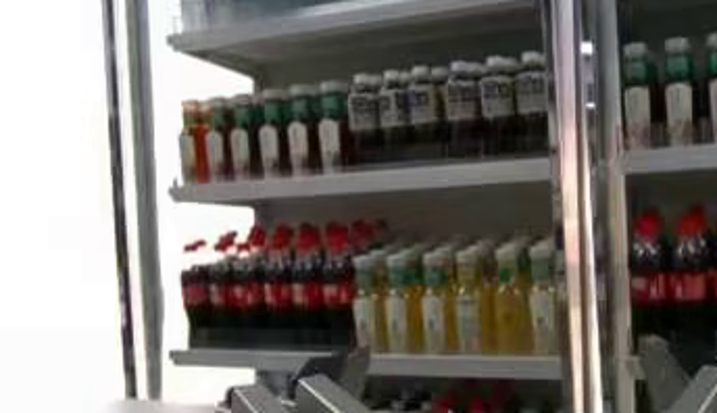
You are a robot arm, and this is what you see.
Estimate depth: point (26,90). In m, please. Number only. 2.72
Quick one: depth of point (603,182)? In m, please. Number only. 1.12
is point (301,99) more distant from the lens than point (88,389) No.
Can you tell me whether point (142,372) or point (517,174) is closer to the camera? point (517,174)
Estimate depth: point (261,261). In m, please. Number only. 1.52
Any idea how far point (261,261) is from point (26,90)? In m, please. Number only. 1.62
